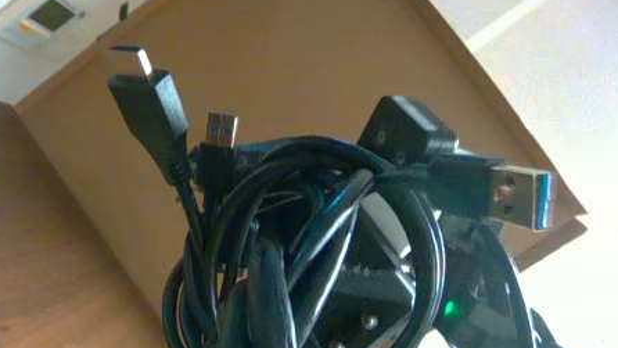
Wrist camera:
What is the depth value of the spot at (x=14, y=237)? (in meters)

0.633 meters

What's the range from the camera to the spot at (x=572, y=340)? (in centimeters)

254.0 centimeters

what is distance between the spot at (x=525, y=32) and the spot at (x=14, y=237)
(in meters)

2.306 meters

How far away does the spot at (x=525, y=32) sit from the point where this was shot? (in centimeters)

224.1 centimeters

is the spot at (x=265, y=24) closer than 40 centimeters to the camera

no

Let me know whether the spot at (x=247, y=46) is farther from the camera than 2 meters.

no

